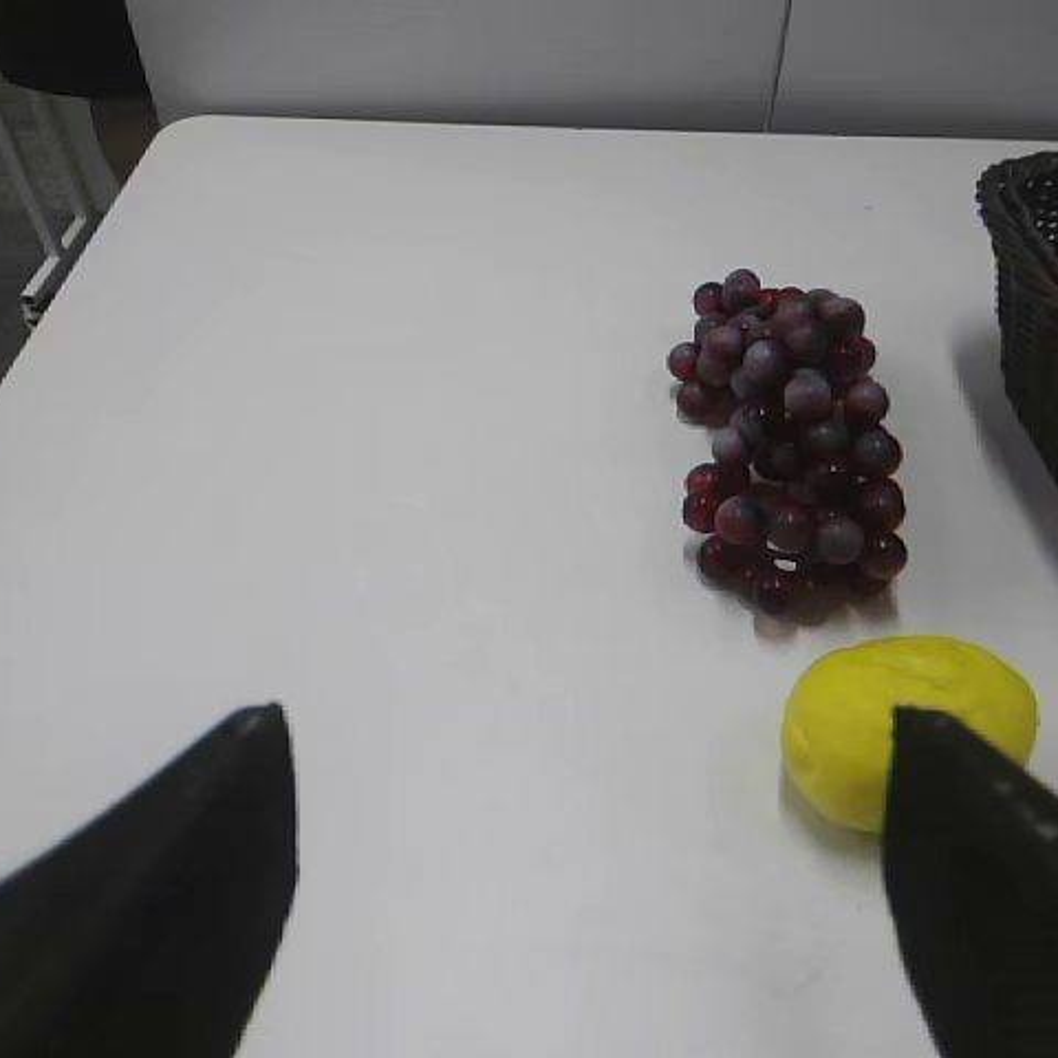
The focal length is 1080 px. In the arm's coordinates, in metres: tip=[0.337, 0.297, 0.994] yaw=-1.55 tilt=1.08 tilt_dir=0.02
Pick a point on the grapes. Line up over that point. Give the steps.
Grapes: pixel (790, 441)
Going straight down, the gripper lands: below the picture
Gap right in the picture ≈ 0.090 m
Gap up in the picture ≈ 0.260 m
Picture right, in the arm's axes = (cos(yaw), sin(yaw)) = (cos(-1.55), sin(-1.55)) = (0.021, -1.000)
Picture up, in the arm's axes = (-sin(yaw), cos(yaw)) = (1.000, 0.021)
Move = gap right · picture right + gap up · picture up = 0.090 · (0.021, -1.000) + 0.260 · (1.000, 0.021) = (0.262, -0.085) m
Goal = tip + move = (0.337, 0.297) + (0.262, -0.085) = (0.599, 0.212) m
Length of the move = √(0.262² + (-0.085)²) = 0.275 m
Lined up before moving (within 0.02 m)? 0.275 ≥ 0.02, so no
